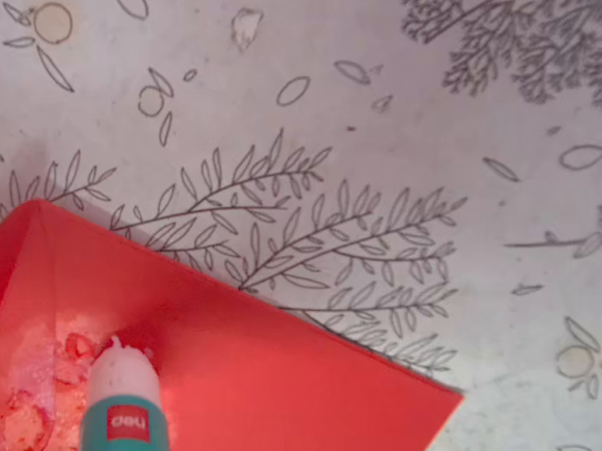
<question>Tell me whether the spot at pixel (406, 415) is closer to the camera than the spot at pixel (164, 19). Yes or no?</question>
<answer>no</answer>
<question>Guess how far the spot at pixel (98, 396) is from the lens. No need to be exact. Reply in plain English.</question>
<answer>The z-distance from the camera to the spot at pixel (98, 396) is 95 mm.</answer>
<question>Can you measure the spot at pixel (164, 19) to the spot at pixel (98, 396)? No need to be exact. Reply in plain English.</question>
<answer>The spot at pixel (164, 19) and the spot at pixel (98, 396) sit about 73 mm from each other.</answer>
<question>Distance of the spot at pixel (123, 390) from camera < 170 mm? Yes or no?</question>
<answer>yes</answer>
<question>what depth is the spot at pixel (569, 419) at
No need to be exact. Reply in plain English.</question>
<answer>From the viewpoint of this photo, the spot at pixel (569, 419) is 149 mm away.</answer>
